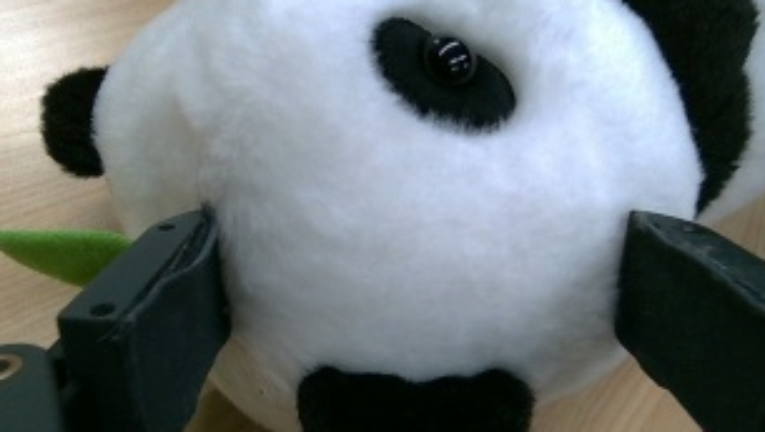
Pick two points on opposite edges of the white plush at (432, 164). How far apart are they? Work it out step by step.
Physical size ≈ 9.0 cm
Edge pixels: (224, 269), (657, 52)
Size in the image = √((657 - 224)² + (269 - 52)²) = 484 px
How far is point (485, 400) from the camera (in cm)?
9.5
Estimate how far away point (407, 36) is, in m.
0.101
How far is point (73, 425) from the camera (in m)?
0.063
